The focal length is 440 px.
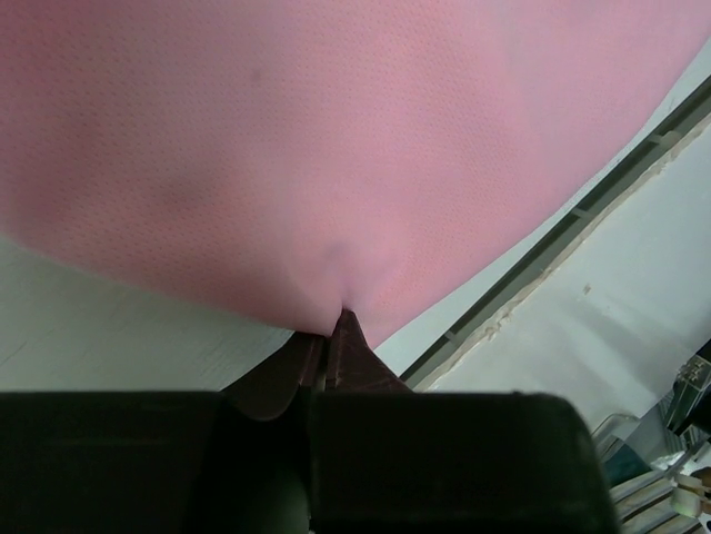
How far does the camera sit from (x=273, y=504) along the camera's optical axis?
0.06m

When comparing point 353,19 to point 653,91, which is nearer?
point 353,19

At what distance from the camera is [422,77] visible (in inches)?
4.34

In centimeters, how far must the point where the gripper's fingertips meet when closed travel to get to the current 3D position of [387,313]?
2.0

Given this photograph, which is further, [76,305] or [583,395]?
[583,395]

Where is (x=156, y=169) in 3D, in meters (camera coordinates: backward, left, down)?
(-0.091, 0.040, -0.021)

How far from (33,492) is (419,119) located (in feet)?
0.37

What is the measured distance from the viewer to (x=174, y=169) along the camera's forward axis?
3.64 inches

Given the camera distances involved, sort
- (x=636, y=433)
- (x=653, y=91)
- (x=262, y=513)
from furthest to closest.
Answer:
(x=636, y=433)
(x=653, y=91)
(x=262, y=513)

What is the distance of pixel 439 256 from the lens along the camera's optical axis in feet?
0.49

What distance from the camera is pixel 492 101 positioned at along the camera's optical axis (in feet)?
0.41

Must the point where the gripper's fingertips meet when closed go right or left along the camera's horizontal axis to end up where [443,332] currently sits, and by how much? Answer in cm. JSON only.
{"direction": "right", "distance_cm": 5.0}

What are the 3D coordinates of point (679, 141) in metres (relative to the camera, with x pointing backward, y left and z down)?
(-0.220, -0.169, -0.066)

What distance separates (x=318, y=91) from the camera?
0.326 ft

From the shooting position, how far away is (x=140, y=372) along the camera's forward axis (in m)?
0.12

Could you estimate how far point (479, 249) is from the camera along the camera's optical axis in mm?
160

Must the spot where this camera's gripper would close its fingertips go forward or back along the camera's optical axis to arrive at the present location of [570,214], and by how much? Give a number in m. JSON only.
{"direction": "forward", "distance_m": 0.060}

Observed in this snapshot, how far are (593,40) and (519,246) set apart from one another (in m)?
0.09

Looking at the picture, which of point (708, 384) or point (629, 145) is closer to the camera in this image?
point (629, 145)

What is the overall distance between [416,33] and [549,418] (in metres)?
0.10

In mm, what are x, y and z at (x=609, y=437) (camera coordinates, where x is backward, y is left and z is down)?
(-567, -345, 218)

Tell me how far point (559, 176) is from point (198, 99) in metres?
0.14

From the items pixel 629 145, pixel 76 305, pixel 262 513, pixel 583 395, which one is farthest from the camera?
pixel 583 395

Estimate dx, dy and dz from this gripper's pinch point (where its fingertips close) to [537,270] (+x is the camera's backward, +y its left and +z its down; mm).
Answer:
(-65, -99, -17)

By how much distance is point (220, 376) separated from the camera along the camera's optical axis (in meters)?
0.14

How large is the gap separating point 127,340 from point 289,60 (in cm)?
8.1

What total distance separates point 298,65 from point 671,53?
14.8 cm
